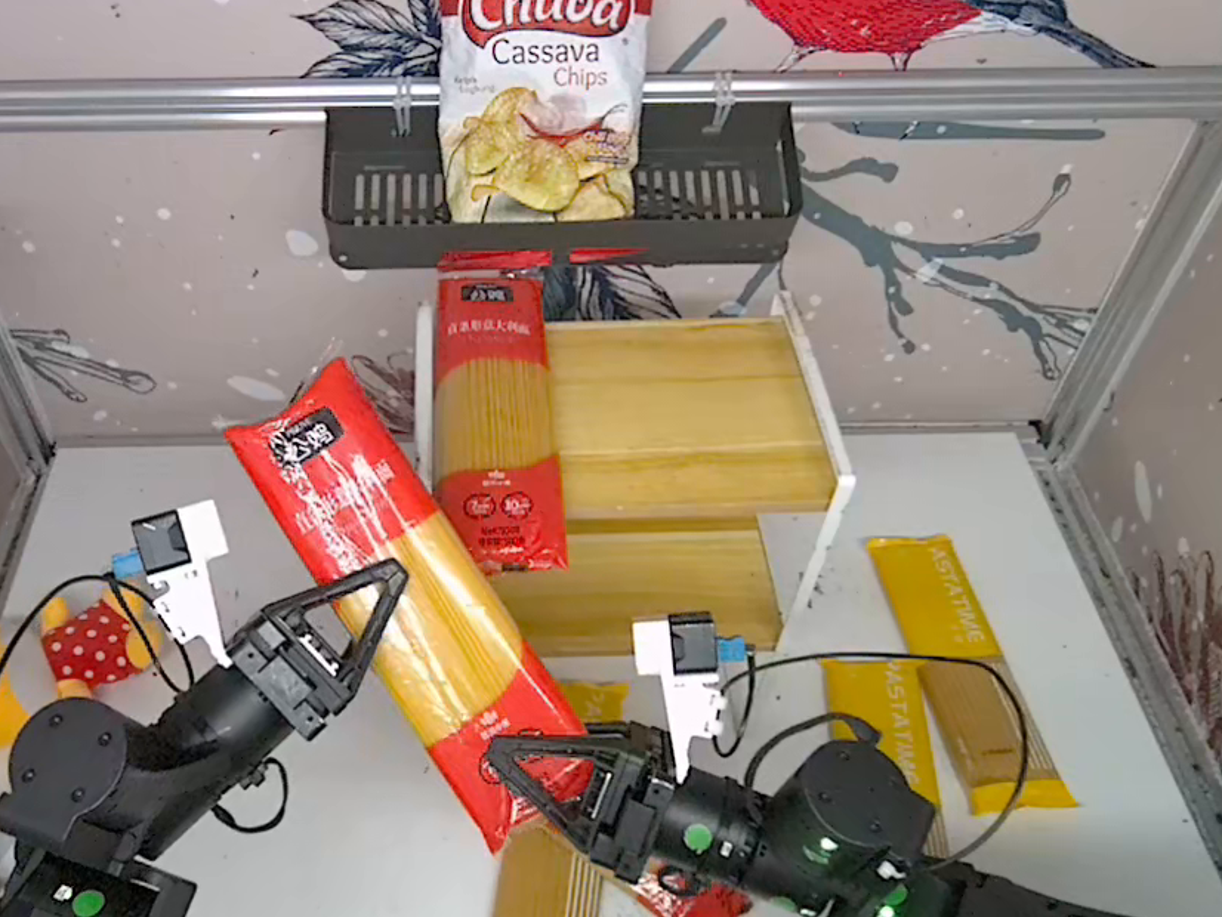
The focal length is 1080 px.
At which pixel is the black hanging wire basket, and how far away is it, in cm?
(719, 185), 95.9 cm
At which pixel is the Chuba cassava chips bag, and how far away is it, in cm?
(543, 25), 85.7 cm
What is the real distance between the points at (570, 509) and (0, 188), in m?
0.68
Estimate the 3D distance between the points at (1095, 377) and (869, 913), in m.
0.89
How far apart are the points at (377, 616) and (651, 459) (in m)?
0.26
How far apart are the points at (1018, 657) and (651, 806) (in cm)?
64.0
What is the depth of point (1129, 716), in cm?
101.2
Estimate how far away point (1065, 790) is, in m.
0.95
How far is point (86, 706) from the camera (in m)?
0.51
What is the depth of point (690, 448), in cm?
76.4
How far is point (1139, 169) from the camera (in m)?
1.03
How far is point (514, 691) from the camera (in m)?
0.62
